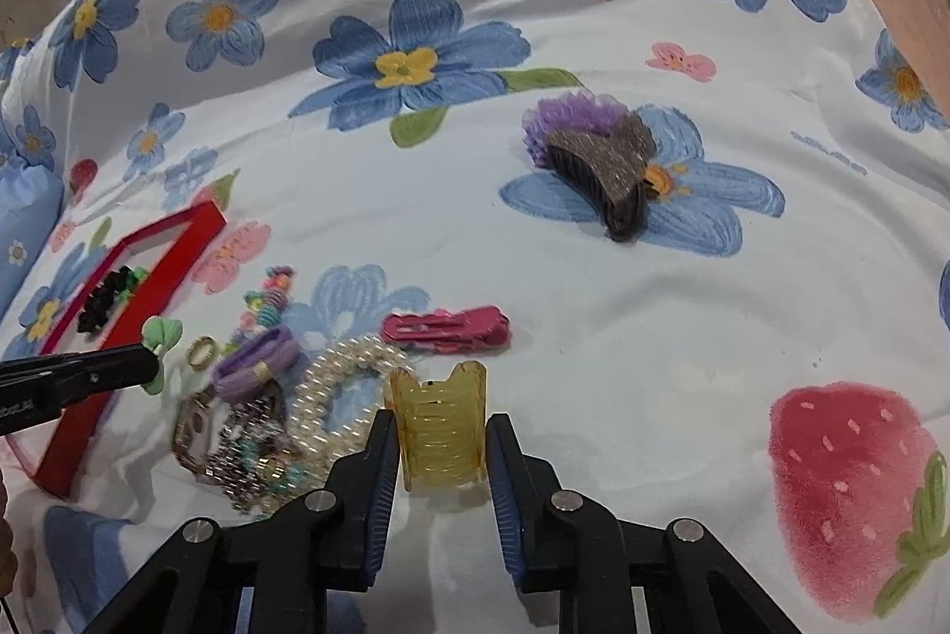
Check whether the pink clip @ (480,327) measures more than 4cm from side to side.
no
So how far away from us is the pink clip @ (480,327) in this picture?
17.0cm
